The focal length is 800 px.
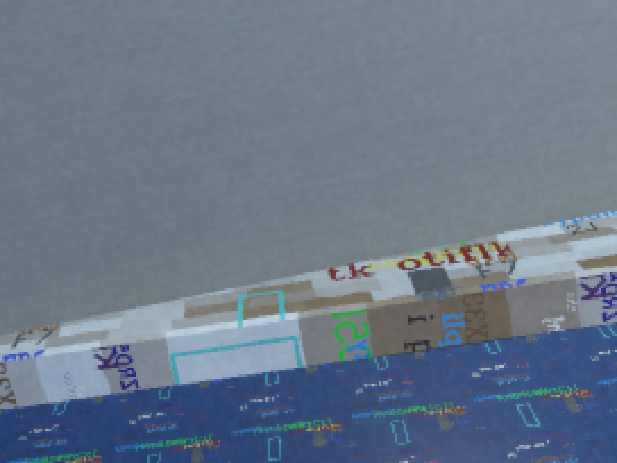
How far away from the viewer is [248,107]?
37.0 cm

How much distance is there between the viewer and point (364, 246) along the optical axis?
408 millimetres

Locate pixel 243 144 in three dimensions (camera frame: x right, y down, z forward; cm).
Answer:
(-3.1, -4.1, 37.6)

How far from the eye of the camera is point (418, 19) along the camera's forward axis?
36.7 centimetres

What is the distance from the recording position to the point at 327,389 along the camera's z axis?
4.527 feet

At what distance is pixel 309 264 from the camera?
40.7 centimetres

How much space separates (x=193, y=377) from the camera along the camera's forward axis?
0.39 metres

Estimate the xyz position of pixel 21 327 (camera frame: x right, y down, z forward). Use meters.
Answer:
(-0.142, 0.048, 0.394)

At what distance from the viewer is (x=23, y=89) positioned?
0.35m

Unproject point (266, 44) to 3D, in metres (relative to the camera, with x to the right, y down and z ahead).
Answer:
(-0.019, -0.085, 0.359)

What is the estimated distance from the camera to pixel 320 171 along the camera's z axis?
388 millimetres

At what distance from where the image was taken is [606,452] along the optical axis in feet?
3.86
